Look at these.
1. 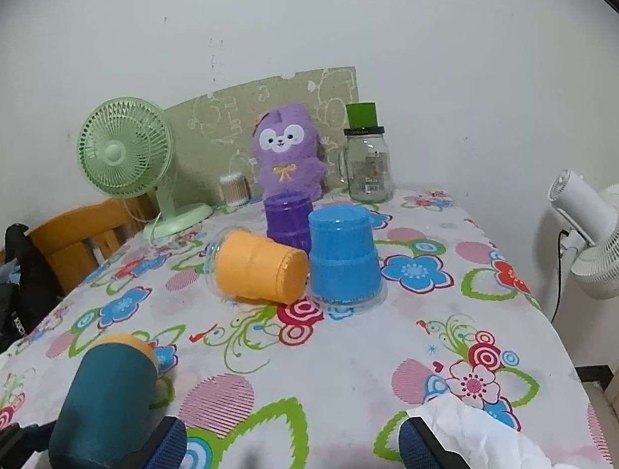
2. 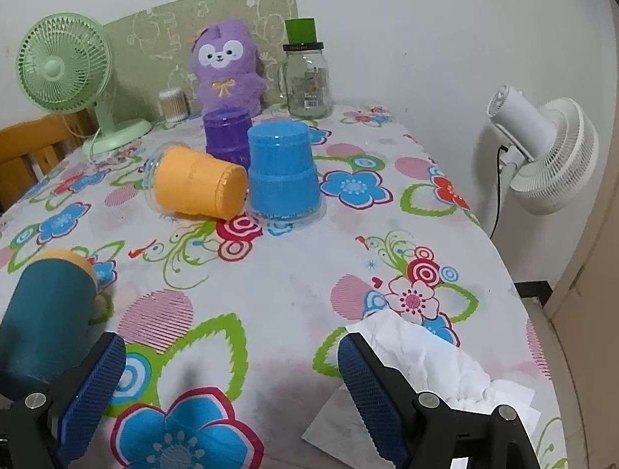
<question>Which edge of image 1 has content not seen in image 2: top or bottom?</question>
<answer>Top.</answer>
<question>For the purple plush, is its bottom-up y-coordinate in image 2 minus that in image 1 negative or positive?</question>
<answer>Positive.</answer>
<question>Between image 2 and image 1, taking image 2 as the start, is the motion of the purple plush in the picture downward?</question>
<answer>Yes.</answer>
